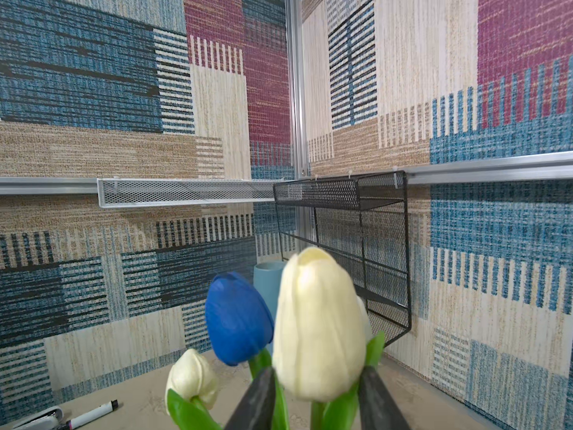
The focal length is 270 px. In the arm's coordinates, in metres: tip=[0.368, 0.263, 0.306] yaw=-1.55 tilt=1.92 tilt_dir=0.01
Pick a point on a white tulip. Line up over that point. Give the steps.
White tulip: pixel (317, 319)
Where the gripper would land: (314, 385)
Offset right in the picture ≈ 0.002 m
Offset up in the picture ≈ -0.008 m (measured in the arm's xy plane; from this camera angle, the point appears above the landing spot)
Picture right, in the arm's axes = (cos(yaw), sin(yaw)) = (cos(-1.55), sin(-1.55)) = (0.021, -1.000)
Picture up, in the arm's axes = (-sin(yaw), cos(yaw)) = (1.000, 0.021)
Move = offset right · picture right + offset up · picture up = 0.002 · (0.021, -1.000) + (-0.008) · (1.000, 0.021) = (-0.008, -0.002) m
Target = tip + move = (0.368, 0.263) + (-0.008, -0.002) = (0.360, 0.261) m
Distance to move = √((-0.008)² + (-0.002)²) = 0.008 m
Already lined up (within 0.02 m)? 0.008 < 0.02, so yes
